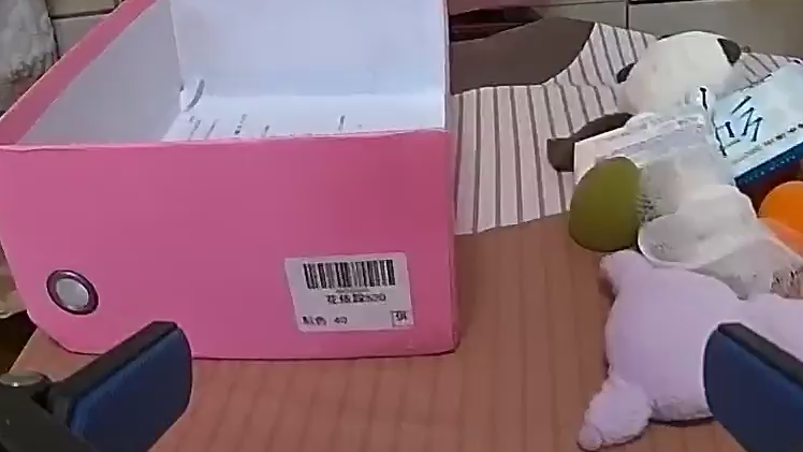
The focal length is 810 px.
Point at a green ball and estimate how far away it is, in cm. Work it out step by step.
Position in the image: (606, 200)
Edges: (570, 205), (639, 205)
Apparent size = 639 - 570 = 69 px
Actual size ≈ 3.6 cm
Depth = focal length · actual size / apparent size = 810 · 3.6 / 69 = 42.3 cm
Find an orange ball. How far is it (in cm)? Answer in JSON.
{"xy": [797, 209], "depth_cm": 37.2}
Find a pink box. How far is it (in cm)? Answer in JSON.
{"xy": [236, 161], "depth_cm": 29.5}
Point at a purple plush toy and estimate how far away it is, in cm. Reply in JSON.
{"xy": [666, 316], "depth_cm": 30.9}
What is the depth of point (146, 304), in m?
0.330
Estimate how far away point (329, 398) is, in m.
0.322
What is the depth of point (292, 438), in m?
0.302
